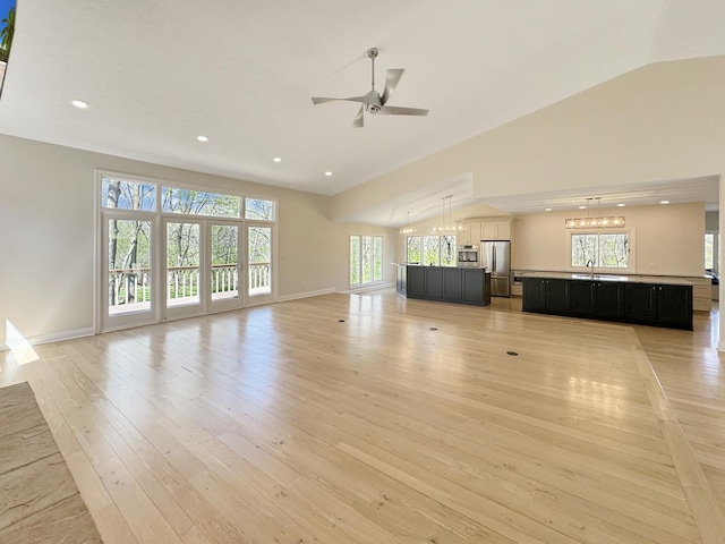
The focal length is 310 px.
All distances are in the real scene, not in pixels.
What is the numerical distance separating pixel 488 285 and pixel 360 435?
6.81 m

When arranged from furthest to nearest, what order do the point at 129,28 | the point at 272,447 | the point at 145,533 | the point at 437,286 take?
the point at 437,286
the point at 129,28
the point at 272,447
the point at 145,533

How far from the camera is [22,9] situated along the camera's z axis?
8.34 ft

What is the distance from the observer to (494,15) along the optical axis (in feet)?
10.4

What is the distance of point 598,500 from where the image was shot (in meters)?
1.75

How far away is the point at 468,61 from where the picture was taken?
3.83 m

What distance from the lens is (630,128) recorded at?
470 centimetres

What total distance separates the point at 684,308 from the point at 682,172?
268 centimetres

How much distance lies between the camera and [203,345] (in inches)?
182

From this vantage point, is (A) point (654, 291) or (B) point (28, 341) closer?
(B) point (28, 341)

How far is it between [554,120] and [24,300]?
8834 mm

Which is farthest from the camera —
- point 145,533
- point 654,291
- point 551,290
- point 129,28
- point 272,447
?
point 551,290

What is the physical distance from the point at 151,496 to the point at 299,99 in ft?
14.3

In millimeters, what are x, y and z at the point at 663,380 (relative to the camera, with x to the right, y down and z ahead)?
(3374, 1214, 3488)

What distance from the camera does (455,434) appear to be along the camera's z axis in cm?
239

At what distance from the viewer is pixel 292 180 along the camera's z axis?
25.3 feet

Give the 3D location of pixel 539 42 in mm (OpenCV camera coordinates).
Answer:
(2089, -2703, 3664)

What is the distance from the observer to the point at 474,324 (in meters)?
5.89

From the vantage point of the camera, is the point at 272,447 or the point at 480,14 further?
the point at 480,14

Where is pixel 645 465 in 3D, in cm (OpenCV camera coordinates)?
(186, 127, 204)

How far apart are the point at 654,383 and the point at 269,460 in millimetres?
3882

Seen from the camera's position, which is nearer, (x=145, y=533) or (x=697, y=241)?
(x=145, y=533)

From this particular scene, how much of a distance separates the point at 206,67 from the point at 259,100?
816 mm
